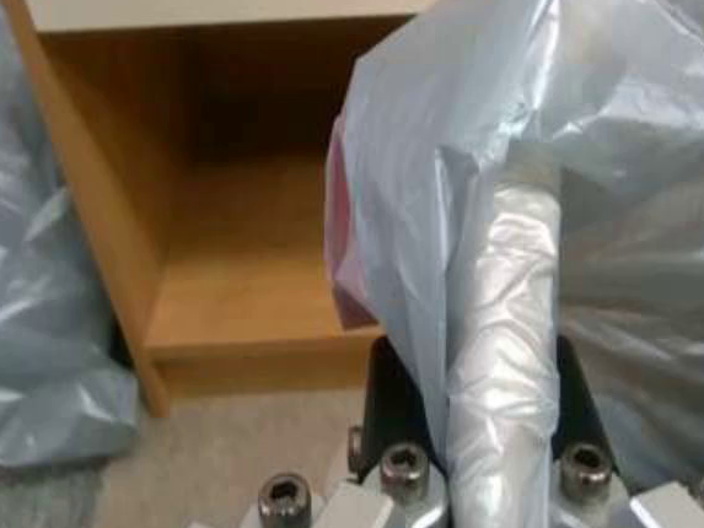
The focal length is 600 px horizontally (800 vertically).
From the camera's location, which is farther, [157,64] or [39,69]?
[157,64]

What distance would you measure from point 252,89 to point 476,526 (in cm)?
66.8

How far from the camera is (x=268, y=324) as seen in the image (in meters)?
0.51

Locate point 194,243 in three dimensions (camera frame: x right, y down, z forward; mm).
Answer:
(-142, -13, 569)

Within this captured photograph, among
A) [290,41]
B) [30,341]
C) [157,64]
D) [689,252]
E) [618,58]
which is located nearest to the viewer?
[618,58]

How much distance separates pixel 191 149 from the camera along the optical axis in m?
0.64

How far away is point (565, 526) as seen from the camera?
0.10m

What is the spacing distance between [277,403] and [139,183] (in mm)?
178

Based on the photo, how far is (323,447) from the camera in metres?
0.51

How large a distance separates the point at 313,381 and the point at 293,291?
0.205 feet

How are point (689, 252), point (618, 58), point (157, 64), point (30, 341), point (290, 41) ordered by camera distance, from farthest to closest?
point (290, 41), point (157, 64), point (30, 341), point (689, 252), point (618, 58)

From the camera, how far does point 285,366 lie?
1.729 ft

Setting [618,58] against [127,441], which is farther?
[127,441]

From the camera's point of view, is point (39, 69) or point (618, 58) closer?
point (618, 58)

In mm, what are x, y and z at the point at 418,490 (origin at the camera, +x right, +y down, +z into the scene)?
(11, 29, 99)

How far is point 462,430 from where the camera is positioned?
0.332 feet

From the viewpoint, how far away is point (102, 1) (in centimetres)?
35.3

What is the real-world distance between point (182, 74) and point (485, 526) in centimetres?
59.2

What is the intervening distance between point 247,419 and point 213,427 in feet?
0.10

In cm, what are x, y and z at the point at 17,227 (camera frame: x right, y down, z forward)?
(-24.6, -1.9, 46.9)

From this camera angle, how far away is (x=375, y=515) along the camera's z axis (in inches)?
3.36

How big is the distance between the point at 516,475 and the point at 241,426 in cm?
45.6

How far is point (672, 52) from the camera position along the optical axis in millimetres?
109
